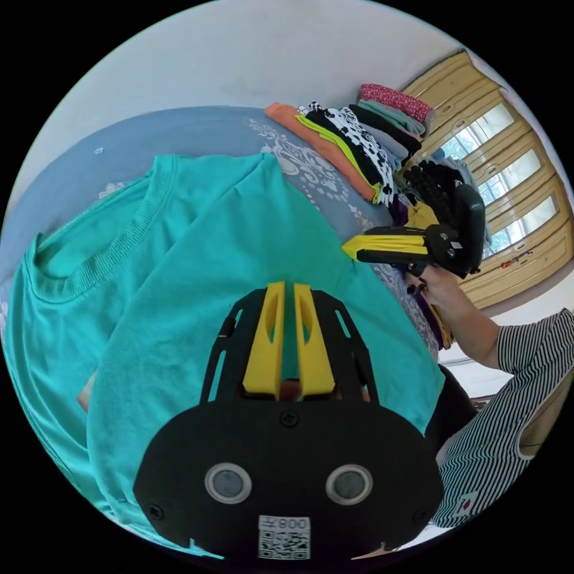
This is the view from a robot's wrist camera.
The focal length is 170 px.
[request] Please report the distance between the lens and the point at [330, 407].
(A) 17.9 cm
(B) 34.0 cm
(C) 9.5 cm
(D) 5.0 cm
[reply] D
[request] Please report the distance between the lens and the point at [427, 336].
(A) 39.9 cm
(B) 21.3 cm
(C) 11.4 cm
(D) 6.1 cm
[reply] A
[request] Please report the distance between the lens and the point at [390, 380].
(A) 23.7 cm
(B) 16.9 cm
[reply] A
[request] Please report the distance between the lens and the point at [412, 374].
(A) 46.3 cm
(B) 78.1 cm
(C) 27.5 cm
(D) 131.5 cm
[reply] C
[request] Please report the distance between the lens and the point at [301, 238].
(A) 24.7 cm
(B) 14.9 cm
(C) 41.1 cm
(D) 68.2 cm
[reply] A
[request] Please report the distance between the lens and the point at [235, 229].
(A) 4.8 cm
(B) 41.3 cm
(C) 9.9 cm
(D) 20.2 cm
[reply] D
